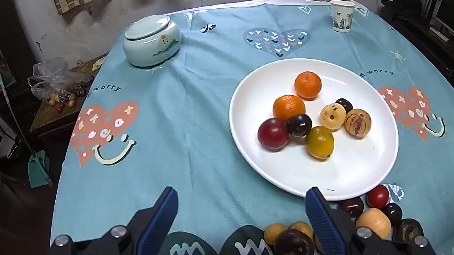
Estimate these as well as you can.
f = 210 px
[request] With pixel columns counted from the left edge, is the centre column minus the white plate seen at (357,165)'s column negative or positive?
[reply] negative
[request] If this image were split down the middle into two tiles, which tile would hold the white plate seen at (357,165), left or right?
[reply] right
